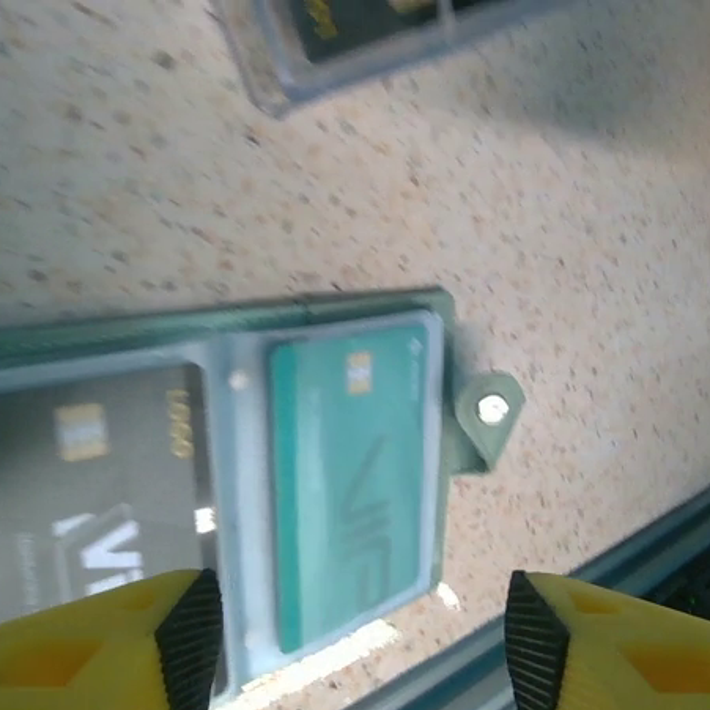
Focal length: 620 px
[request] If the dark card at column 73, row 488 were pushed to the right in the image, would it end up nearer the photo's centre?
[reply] Yes
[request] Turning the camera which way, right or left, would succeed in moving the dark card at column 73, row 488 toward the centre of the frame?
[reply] Left
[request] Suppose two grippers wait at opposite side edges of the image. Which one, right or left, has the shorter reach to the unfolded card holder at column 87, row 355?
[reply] Left
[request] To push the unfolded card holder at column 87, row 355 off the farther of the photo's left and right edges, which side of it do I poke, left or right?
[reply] Left
